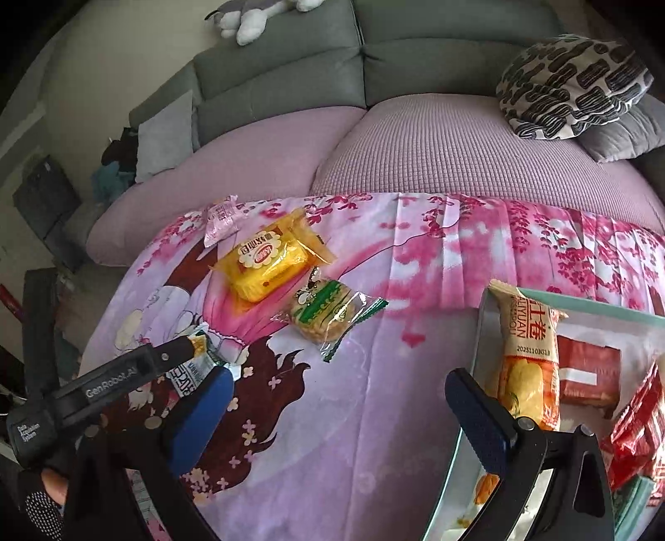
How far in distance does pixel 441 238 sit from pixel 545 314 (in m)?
0.135

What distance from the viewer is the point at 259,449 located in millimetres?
159

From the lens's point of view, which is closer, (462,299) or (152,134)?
(462,299)

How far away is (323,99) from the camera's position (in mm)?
682

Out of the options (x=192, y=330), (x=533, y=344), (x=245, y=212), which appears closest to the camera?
(x=533, y=344)

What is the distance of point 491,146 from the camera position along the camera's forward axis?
293mm

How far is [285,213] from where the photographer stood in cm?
32.0

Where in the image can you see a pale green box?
(602, 310)

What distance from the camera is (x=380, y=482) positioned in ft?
0.422

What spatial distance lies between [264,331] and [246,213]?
211 millimetres

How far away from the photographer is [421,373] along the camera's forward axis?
0.165m

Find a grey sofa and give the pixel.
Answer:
(290,70)

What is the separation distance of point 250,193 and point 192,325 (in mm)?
295

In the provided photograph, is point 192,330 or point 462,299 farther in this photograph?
point 192,330

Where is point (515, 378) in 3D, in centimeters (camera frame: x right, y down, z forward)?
(9.3, 4.4, 10.4)

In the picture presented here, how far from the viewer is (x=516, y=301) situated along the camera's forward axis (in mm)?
127

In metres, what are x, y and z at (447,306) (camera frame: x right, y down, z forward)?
(0.086, 0.010, 0.188)

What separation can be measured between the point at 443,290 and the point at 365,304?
0.214 feet

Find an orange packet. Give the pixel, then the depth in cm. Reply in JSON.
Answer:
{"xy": [525, 362], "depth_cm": 10.5}

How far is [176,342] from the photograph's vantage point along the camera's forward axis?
158 mm
